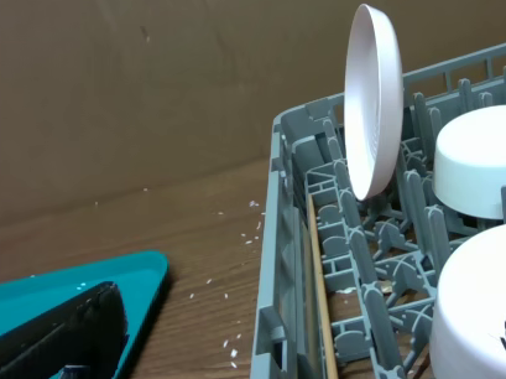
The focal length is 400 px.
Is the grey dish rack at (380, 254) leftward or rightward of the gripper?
Right.

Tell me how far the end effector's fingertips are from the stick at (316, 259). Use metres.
Approx. 0.269 m.

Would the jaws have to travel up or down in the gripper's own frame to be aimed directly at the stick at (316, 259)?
Down.

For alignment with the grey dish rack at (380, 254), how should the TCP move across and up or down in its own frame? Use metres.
0.057 m right / 0.154 m down.

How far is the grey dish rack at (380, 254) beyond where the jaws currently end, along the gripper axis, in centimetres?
Approx. 21.7 cm.

